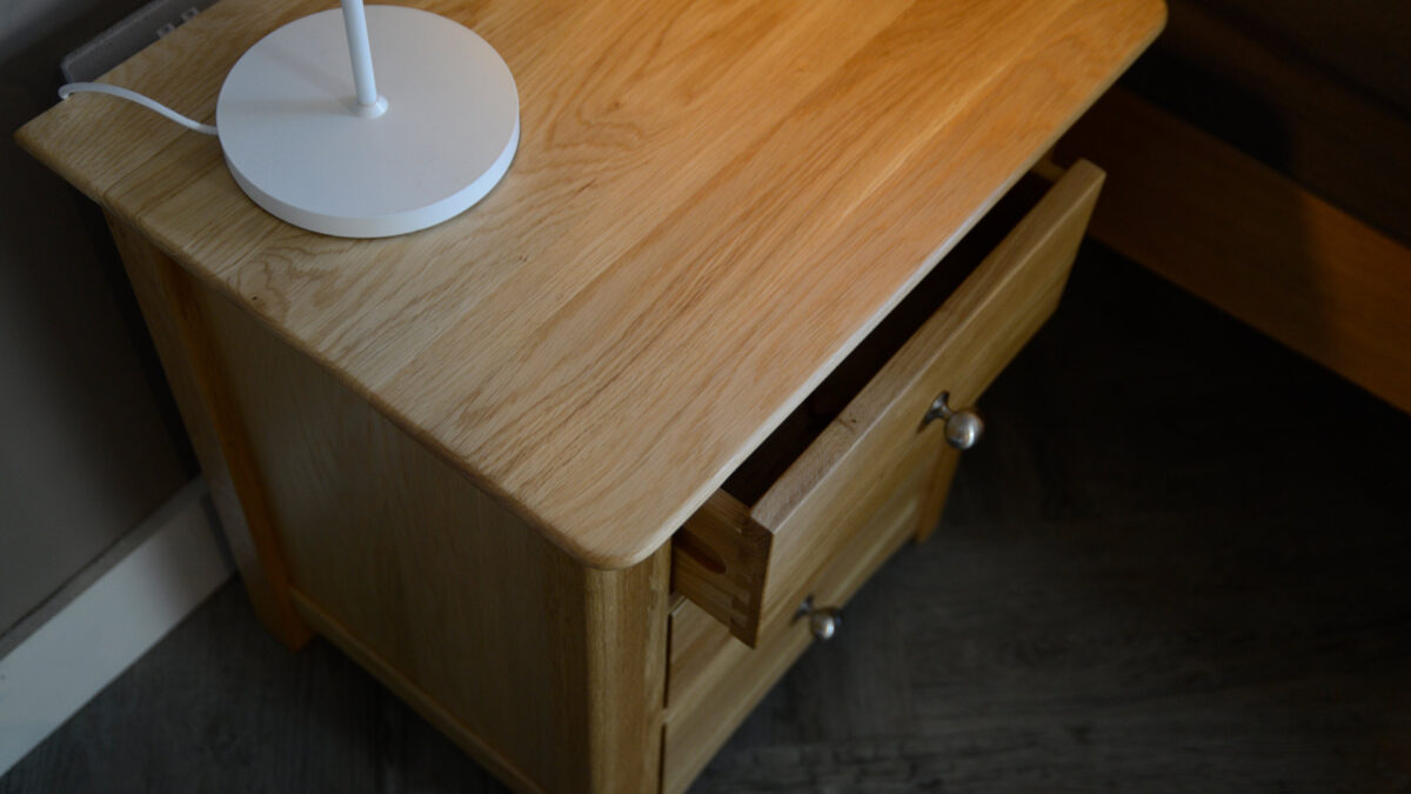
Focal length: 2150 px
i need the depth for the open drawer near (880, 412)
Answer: 111.9 centimetres
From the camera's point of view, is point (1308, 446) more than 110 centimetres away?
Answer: yes
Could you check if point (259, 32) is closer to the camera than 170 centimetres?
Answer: yes
